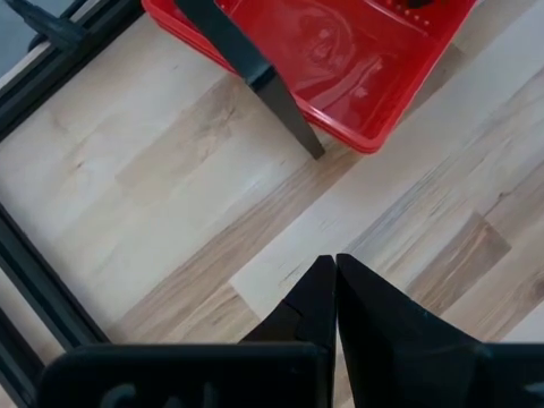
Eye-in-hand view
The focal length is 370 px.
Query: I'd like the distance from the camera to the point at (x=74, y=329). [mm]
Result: Around 299 mm.
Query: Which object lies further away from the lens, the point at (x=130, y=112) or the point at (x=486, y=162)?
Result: The point at (x=130, y=112) is deeper.
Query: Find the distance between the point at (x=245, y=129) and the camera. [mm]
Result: About 312 mm.
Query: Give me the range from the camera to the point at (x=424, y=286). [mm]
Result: About 279 mm from the camera.
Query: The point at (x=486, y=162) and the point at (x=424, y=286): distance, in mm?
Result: roughly 111 mm
